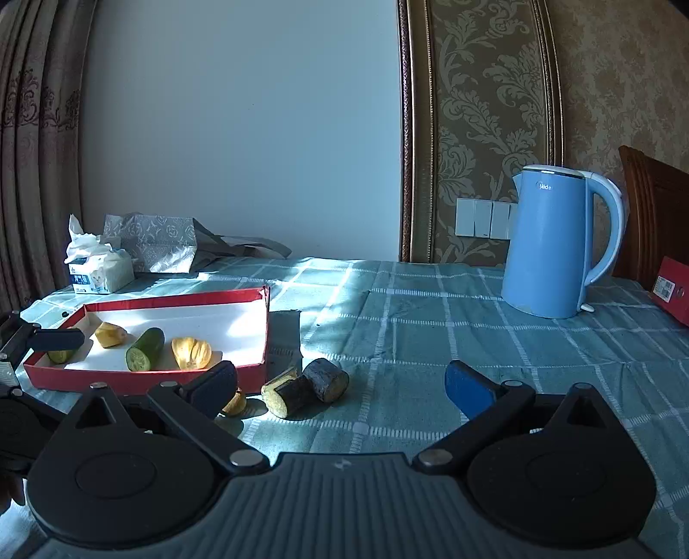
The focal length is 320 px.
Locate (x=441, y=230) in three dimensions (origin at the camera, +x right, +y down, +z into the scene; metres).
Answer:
(0.236, -0.133, 0.727)

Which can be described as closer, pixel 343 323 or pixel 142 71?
pixel 343 323

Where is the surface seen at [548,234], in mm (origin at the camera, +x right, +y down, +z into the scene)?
(312, -79, 410)

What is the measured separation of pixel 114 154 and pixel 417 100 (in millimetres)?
1052

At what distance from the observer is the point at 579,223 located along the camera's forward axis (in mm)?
382

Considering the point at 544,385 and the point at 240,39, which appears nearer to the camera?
the point at 544,385

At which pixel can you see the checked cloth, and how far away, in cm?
(409, 309), 47.2 cm

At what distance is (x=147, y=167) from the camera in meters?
0.90

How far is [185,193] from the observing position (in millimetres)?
903

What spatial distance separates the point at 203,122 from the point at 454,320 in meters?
0.88

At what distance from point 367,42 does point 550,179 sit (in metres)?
0.59

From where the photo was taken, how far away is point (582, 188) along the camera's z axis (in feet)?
1.20

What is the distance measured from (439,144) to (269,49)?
54.8cm

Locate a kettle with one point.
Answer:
(556,245)

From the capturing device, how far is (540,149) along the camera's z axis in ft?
2.02

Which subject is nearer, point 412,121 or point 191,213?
point 412,121

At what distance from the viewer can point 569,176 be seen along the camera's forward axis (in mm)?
366

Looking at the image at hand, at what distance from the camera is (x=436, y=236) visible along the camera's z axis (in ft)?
2.41

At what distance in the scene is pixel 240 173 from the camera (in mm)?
852
